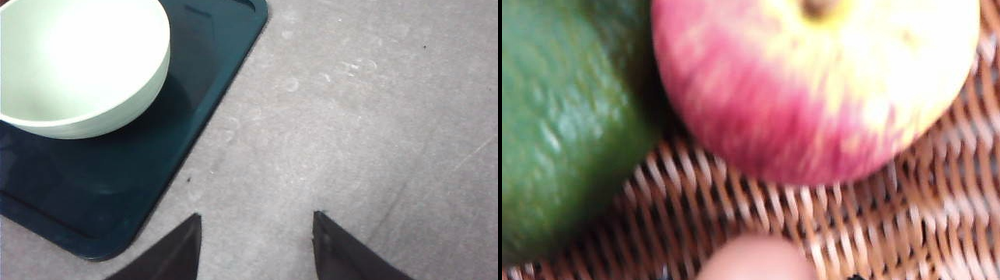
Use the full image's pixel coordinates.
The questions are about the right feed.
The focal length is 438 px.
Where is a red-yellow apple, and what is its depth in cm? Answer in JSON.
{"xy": [813, 54], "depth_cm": 7.7}
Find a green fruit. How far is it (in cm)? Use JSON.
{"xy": [530, 118], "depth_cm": 9.3}
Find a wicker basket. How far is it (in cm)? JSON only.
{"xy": [945, 234], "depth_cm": 14.1}
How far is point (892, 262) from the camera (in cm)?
15.0
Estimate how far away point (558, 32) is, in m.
0.093
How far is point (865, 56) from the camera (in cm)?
7.8
